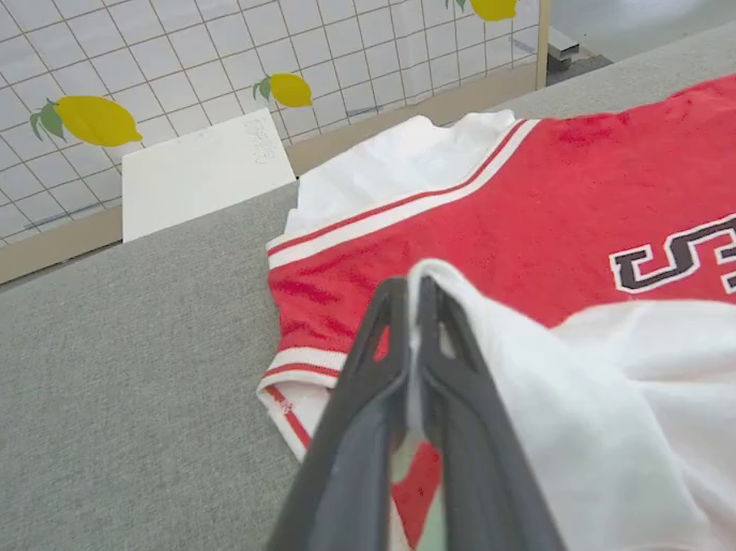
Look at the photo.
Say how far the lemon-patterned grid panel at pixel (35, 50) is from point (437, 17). 53.5 cm
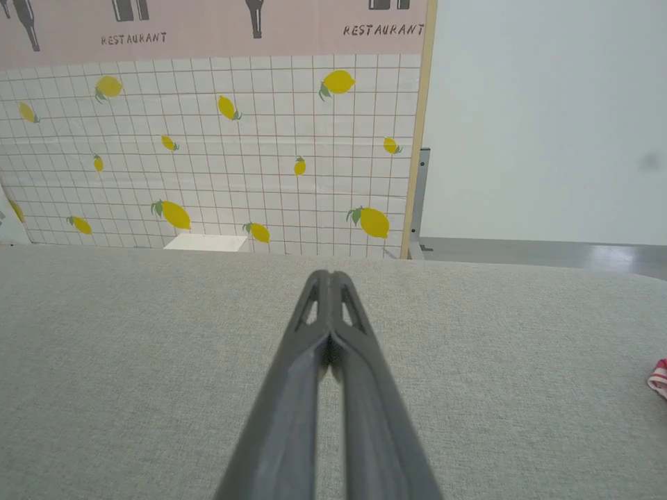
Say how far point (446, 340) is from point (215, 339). 21.4 cm
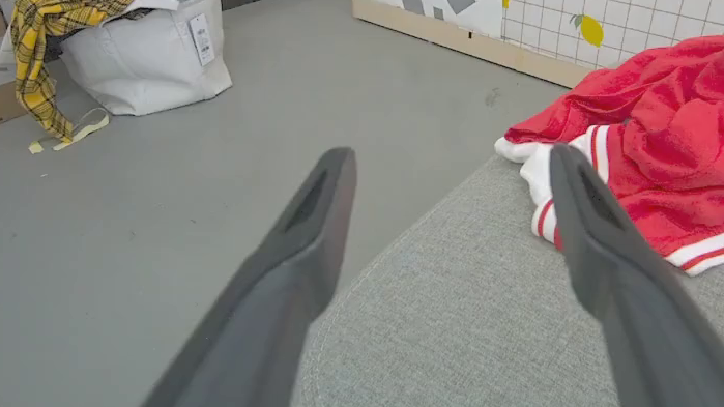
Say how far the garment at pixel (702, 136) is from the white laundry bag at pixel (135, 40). 115.0 cm
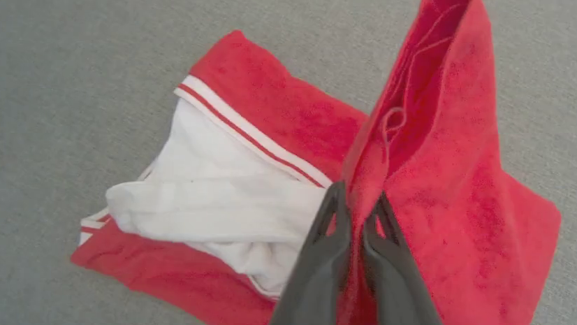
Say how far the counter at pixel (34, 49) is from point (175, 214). 18.2 cm
